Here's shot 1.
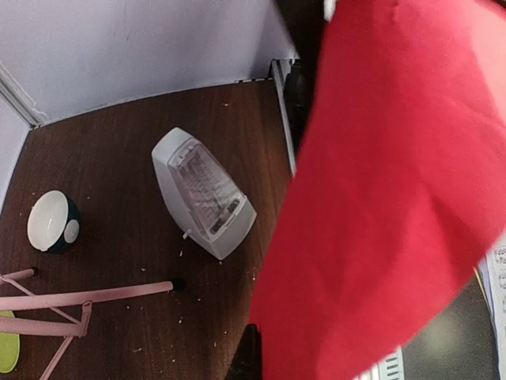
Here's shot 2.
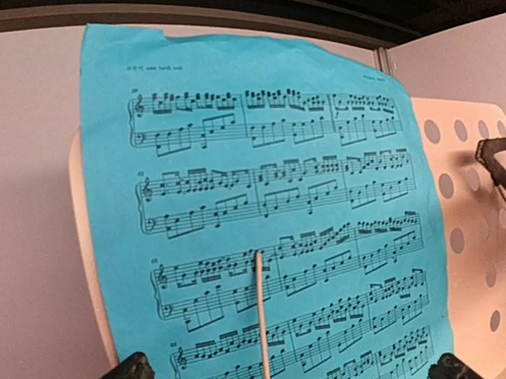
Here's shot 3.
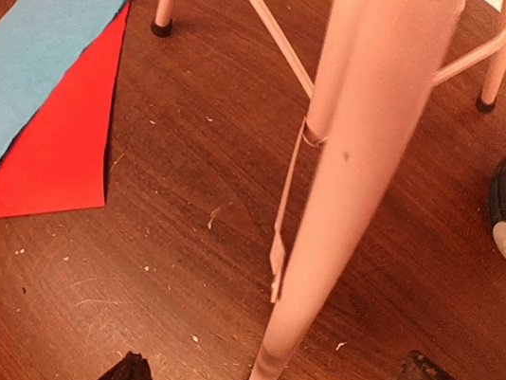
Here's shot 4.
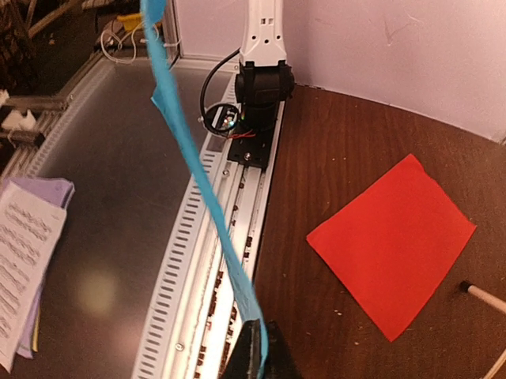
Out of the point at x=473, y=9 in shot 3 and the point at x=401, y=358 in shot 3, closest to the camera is the point at x=401, y=358 in shot 3.
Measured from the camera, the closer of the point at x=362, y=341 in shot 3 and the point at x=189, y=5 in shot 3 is the point at x=362, y=341 in shot 3.
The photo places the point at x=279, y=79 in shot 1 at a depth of 0.547 m.
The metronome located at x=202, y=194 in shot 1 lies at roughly 0.284 m from the camera.
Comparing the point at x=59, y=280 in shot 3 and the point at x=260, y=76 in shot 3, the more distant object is the point at x=260, y=76 in shot 3.
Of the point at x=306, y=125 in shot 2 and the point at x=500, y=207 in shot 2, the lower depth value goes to the point at x=306, y=125 in shot 2.
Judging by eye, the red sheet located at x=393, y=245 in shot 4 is 0.387 m from the camera.
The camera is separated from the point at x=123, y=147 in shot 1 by 0.493 m.
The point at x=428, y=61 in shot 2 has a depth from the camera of 0.701 m.
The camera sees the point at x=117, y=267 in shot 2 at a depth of 0.142 m.
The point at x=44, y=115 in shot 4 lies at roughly 0.502 m from the camera.
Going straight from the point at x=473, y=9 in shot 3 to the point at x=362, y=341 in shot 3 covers 0.404 m.
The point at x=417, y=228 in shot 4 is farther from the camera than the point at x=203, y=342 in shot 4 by 0.099 m.
